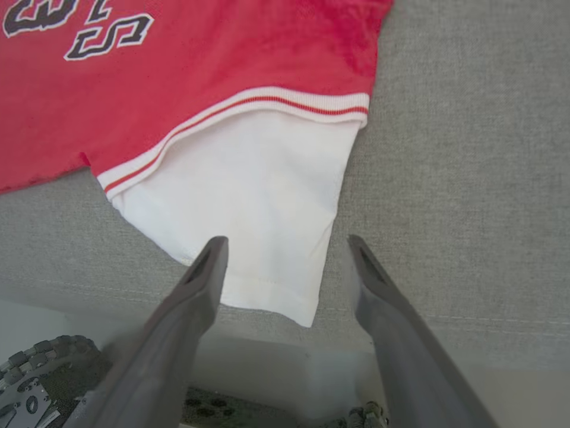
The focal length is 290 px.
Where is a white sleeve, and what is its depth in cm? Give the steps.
Pixel: (248, 196)
Edges: (147, 177), (331, 223)
Size in pixels = √((331 - 147)² + (223 - 177)²) = 190 px
Actual size ≈ 10.9 cm
Distance from the camera = focal length × actual size / size in pixels = 290 × 10.9 / 190 = 16.6 cm
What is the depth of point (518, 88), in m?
0.130
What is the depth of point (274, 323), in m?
0.175
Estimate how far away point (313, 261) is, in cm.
15.4
